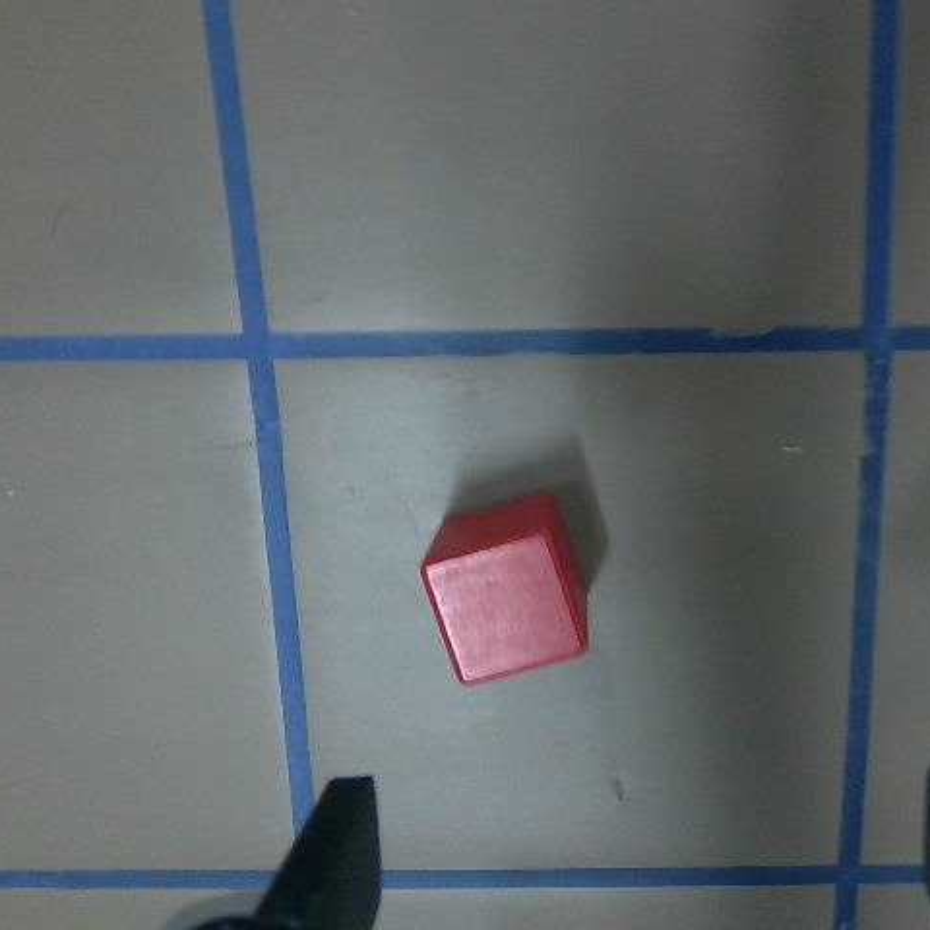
Query: What lateral offset separates the red block from the gripper's fingertips?
Result: My estimate is 0.037 m to the left.
Query: What is the projected distance from the fingertips to the red block along the approach direction?
Result: 0.146 m along the approach axis.
